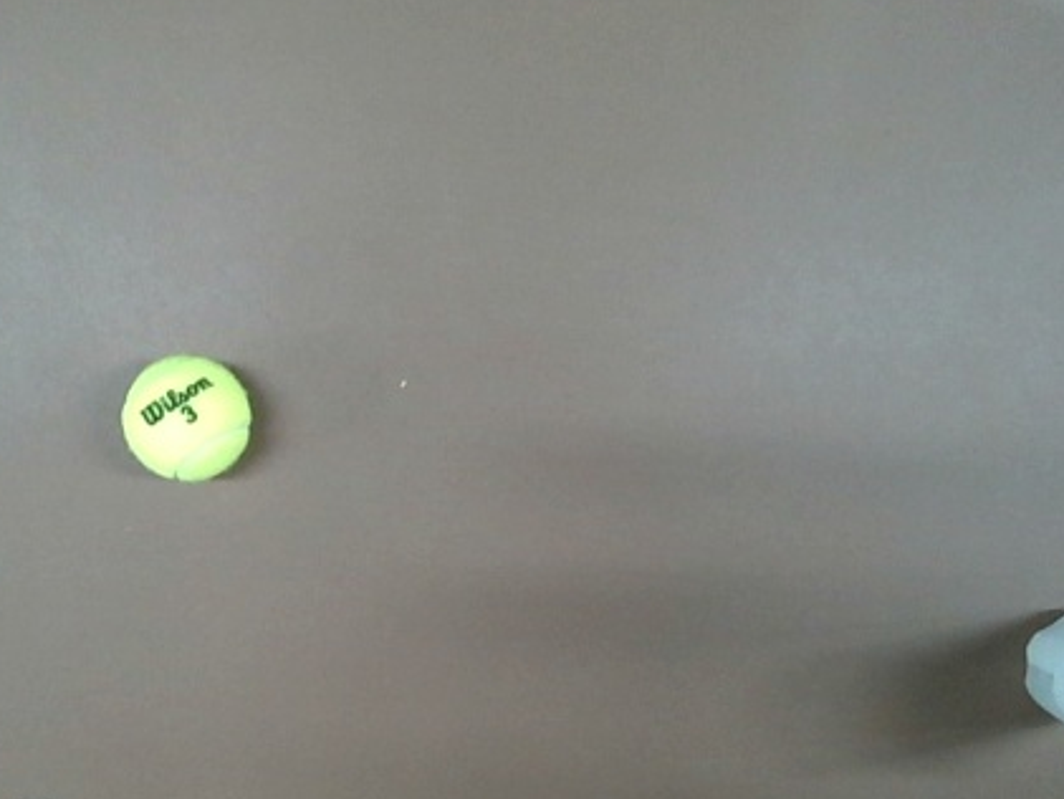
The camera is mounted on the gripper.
* **the yellow tennis ball aperture needed (cm):** 7
